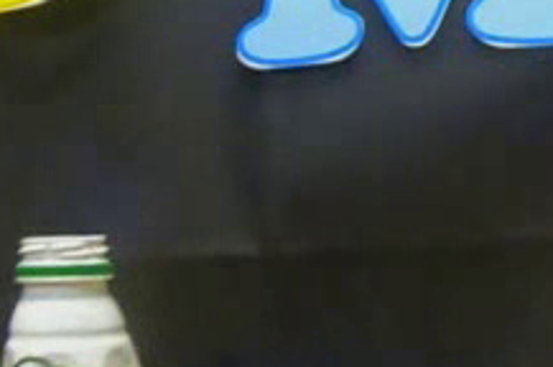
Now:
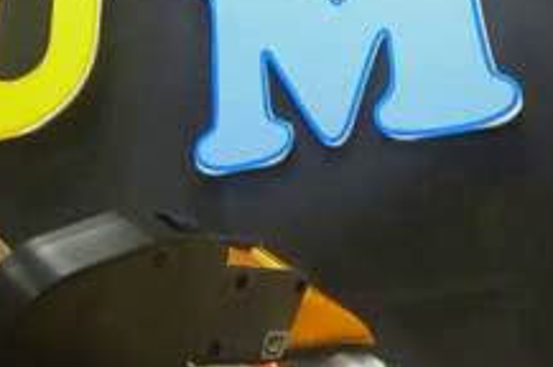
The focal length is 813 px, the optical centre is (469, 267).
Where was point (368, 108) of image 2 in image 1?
[459, 6]
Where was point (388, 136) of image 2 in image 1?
[481, 41]
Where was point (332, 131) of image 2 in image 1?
[413, 28]
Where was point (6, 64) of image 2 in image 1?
out of view
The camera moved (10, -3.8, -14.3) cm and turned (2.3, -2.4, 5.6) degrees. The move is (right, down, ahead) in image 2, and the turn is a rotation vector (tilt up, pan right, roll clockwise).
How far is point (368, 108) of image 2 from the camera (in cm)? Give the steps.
In image 1: (459, 6)
Lens distortion: too large to triangulate
Depth ≈ 81.3 cm
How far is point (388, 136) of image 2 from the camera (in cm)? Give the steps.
In image 1: (481, 41)
Lens distortion: too large to triangulate
Depth ≈ 80.7 cm
